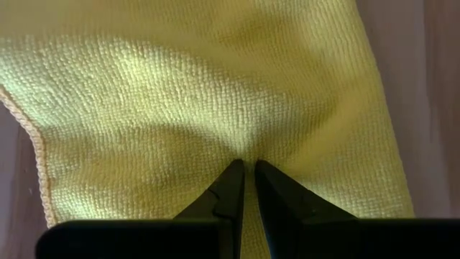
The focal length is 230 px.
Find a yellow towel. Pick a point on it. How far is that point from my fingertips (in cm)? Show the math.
Where the fingertips would meet: at (253, 172), depth: about 11.0 cm
Yellow towel: at (159, 88), depth: about 9.8 cm
Ahead = object depth - fingertip depth = 9.8 - 11.0 = -1.2 cm
Right of the fingertips: about -4.1 cm
Down from the fingertips: about -3.7 cm
Distance = sqrt(ahead^2 + right^2 + down^2) = sqrt((-1.2)^2 + (-4.1)^2 + (-3.7)^2) = 5.7 cm
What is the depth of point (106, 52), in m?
0.094
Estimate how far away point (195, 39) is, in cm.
10.2
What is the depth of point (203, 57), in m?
0.098
